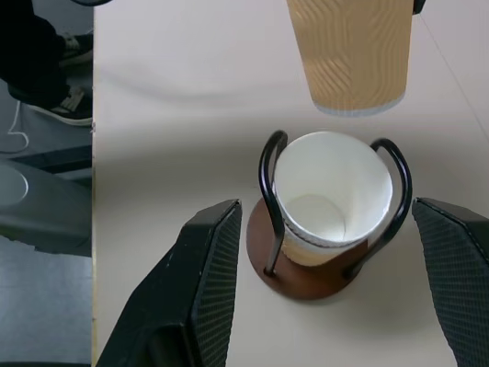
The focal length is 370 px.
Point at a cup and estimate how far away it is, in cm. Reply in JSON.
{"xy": [350, 0], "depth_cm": 13.8}
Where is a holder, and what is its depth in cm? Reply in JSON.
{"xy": [295, 280], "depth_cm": 30.6}
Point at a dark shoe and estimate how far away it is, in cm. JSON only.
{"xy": [78, 52], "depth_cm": 123.6}
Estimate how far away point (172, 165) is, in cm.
34.8
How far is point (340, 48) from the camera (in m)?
0.153
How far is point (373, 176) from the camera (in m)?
0.229
